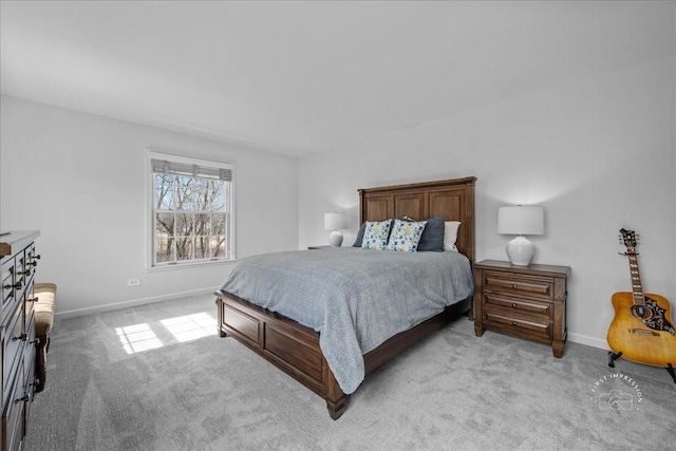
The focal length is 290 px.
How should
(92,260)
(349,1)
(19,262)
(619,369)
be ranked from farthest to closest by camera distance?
(92,260), (619,369), (349,1), (19,262)

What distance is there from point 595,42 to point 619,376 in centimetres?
245

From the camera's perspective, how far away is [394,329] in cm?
211

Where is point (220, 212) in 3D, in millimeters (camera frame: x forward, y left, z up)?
(4672, 1890, 203)

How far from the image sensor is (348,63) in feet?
8.03

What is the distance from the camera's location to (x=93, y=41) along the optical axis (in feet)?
6.98

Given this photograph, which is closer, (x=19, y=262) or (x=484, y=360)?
(x=19, y=262)

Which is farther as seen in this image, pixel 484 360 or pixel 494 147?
pixel 494 147

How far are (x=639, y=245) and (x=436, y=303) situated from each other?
1.74m

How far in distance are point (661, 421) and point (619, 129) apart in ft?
7.32

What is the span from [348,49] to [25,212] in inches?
147

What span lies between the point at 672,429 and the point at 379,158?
3716 mm

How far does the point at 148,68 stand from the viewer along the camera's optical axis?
2.49 meters

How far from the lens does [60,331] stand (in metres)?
2.94

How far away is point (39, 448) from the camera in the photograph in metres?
1.43

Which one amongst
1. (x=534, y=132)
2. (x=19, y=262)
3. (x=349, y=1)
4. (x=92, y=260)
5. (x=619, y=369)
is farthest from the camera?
(x=92, y=260)

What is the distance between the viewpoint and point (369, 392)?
1.92 meters

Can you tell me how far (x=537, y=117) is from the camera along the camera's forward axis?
2957 millimetres

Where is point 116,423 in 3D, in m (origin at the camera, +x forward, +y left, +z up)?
(1.63, 1.24, -1.10)

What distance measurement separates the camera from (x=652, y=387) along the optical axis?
1975 mm

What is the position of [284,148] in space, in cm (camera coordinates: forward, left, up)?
(507, 93, 134)

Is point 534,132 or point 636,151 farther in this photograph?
point 534,132

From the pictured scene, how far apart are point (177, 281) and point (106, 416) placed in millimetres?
2723
